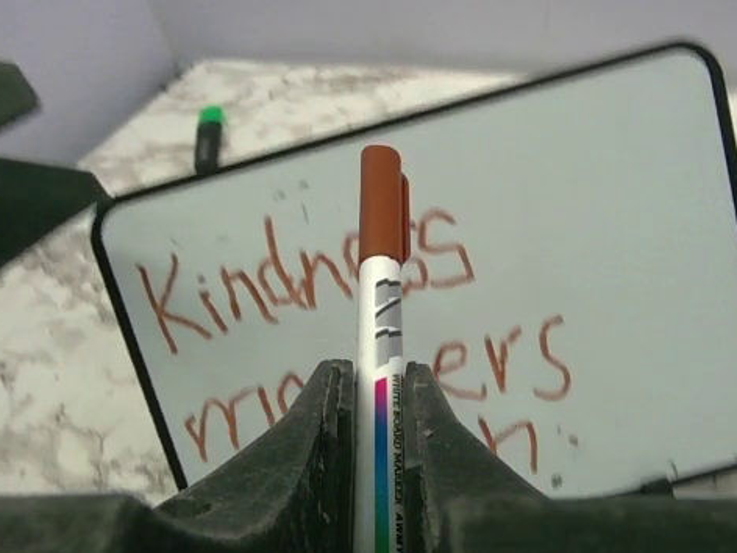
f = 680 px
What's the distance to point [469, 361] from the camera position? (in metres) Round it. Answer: 0.32
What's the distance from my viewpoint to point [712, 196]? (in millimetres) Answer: 302
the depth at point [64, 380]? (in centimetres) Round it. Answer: 52
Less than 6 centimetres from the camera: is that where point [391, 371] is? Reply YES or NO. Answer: NO
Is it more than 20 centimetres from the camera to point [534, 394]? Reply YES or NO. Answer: YES
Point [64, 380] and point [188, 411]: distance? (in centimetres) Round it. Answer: 24
